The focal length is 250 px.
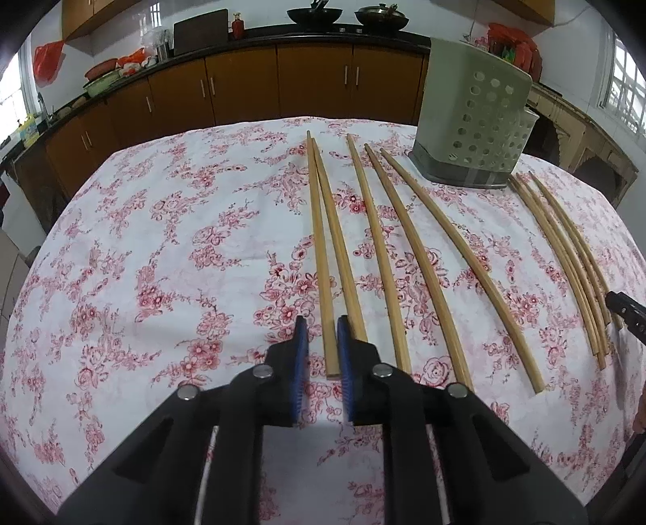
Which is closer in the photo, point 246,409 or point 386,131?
point 246,409

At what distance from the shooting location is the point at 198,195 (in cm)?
20.2

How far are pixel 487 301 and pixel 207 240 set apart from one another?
203mm

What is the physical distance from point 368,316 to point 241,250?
93 millimetres

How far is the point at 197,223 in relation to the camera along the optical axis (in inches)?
7.01

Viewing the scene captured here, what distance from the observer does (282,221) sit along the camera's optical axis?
0.590 ft

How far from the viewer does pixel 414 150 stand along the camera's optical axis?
0.241m

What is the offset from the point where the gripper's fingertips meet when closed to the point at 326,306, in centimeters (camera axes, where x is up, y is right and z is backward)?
(1.1, 0.2, -0.7)

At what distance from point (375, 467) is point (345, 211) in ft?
0.562

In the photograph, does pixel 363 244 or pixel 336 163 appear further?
pixel 336 163

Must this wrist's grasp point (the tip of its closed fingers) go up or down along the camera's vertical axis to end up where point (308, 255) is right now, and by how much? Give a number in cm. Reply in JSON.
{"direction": "up", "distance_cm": 4.0}

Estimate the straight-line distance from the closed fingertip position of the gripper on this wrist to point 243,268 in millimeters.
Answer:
64

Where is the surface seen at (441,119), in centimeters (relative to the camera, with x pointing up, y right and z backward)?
(13.1, 10.8, -17.9)

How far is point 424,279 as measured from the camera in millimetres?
151

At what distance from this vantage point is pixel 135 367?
4.21 inches

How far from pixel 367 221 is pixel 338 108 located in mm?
1275

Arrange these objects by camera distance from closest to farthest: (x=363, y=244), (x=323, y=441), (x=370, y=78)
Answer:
1. (x=323, y=441)
2. (x=363, y=244)
3. (x=370, y=78)

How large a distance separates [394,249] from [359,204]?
51 mm

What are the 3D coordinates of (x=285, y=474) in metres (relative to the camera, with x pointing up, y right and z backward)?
(-0.098, -0.017, -0.083)

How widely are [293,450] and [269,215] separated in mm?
157

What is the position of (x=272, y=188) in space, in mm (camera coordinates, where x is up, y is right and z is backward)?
(65, -43, -204)

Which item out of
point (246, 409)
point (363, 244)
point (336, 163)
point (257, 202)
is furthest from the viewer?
point (336, 163)

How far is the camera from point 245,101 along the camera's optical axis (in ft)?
3.554

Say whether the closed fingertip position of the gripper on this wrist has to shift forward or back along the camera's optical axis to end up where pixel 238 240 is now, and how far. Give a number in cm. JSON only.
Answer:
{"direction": "forward", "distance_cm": 3.7}

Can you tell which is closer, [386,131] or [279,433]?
[279,433]

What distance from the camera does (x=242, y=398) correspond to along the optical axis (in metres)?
0.065

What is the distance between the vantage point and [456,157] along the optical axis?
0.199 metres
